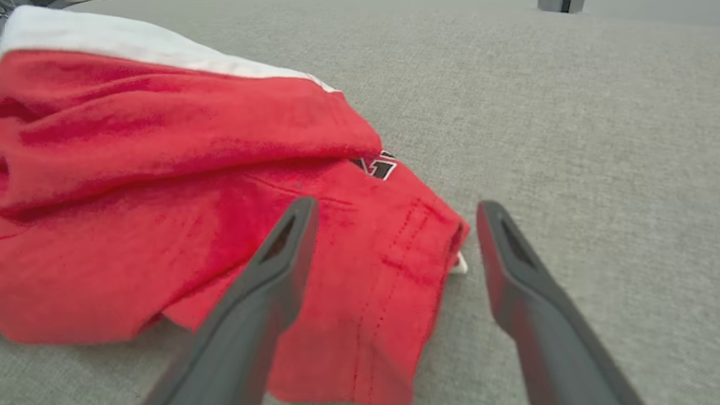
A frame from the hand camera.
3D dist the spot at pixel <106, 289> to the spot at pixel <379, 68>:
19.2 centimeters
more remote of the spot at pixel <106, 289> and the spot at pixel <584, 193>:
The spot at pixel <584, 193>
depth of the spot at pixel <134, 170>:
14.1 centimeters
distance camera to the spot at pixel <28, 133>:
14.6 centimeters
